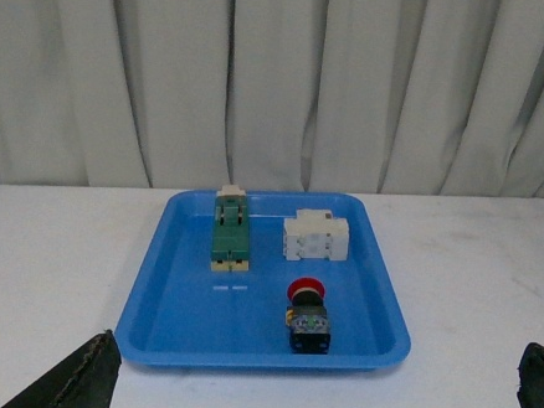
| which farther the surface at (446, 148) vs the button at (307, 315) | the surface at (446, 148) |
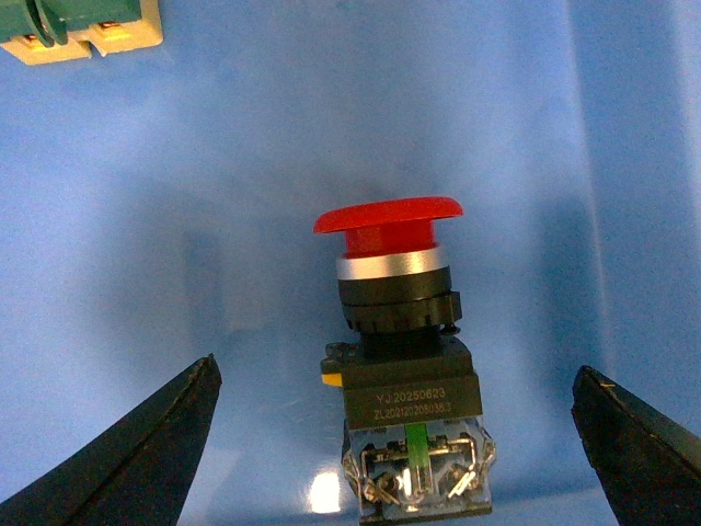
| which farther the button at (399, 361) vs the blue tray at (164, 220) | the blue tray |
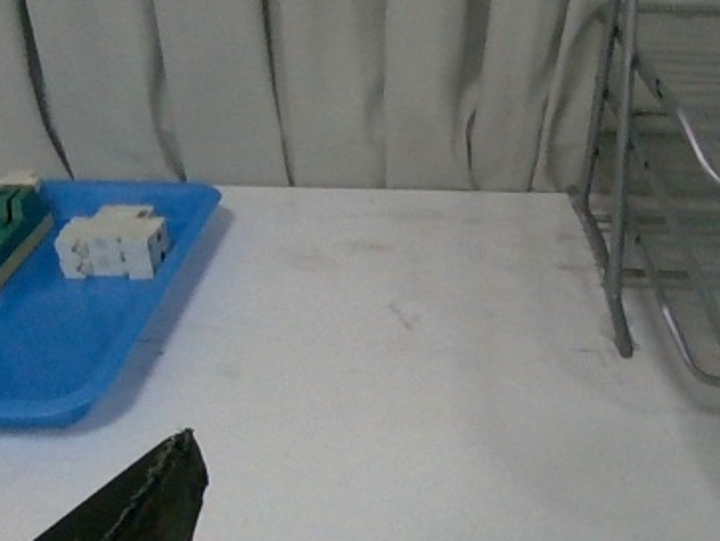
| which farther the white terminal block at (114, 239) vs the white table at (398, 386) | the white terminal block |
